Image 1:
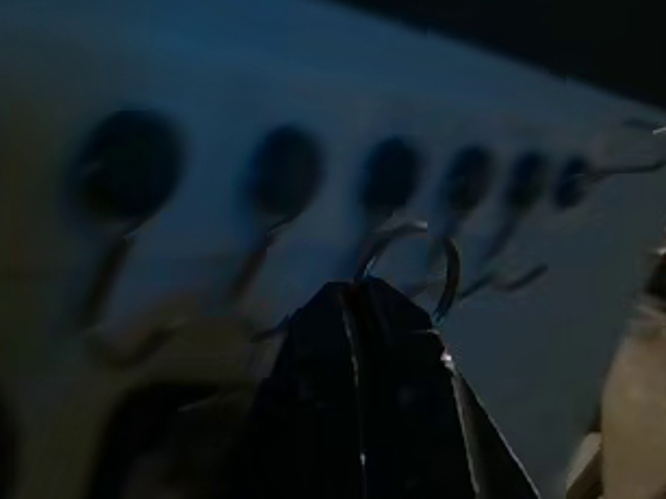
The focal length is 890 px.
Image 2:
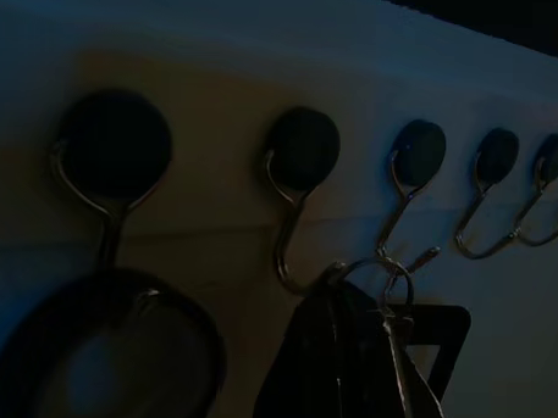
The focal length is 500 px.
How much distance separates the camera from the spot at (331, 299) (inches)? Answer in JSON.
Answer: {"answer_in": 3.8}
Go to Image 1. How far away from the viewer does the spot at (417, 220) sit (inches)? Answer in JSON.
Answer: {"answer_in": 8.9}
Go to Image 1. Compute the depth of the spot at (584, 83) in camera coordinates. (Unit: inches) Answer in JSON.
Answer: {"answer_in": 11.1}
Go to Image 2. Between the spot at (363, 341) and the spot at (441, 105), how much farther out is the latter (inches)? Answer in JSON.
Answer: {"answer_in": 2.1}
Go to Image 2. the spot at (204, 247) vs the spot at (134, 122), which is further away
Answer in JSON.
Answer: {"answer": "spot at (204, 247)"}
